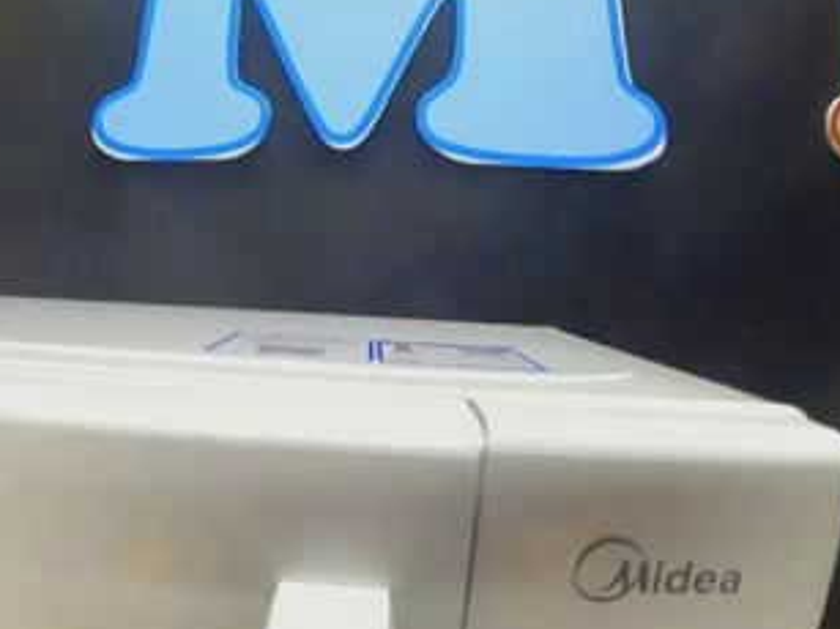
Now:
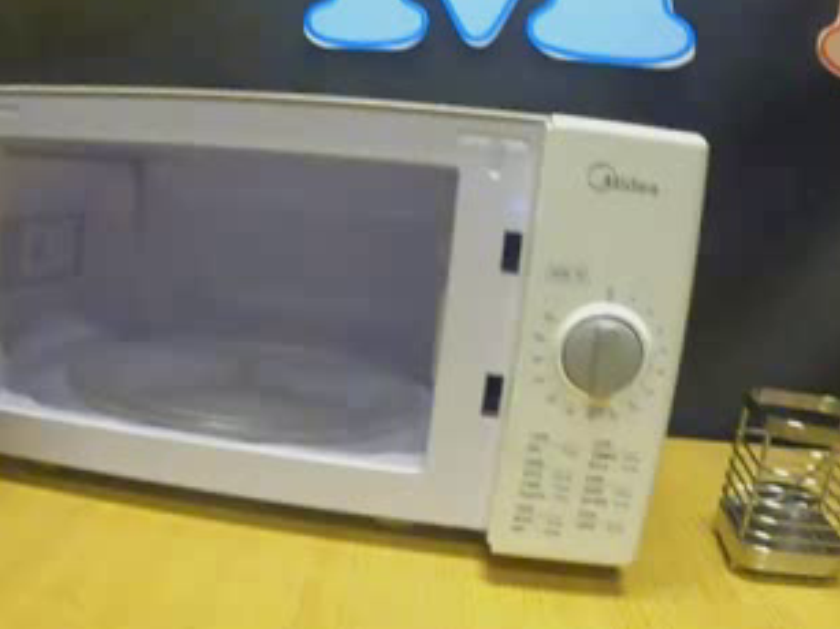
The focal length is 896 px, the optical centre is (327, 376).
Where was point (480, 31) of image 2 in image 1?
[346, 125]
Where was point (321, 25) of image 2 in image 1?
[116, 128]
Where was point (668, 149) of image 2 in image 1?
[792, 465]
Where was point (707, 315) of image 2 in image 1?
hidden
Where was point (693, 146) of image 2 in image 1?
out of view
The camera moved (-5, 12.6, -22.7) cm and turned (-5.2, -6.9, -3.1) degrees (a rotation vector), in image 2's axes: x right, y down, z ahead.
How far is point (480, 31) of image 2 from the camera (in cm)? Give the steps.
Same point in image 1: (346, 125)
Lens distortion: too large to triangulate
Depth ≈ 69.3 cm
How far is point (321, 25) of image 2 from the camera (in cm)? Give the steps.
Same point in image 1: (116, 128)
Lens distortion: too large to triangulate
Depth ≈ 71.9 cm
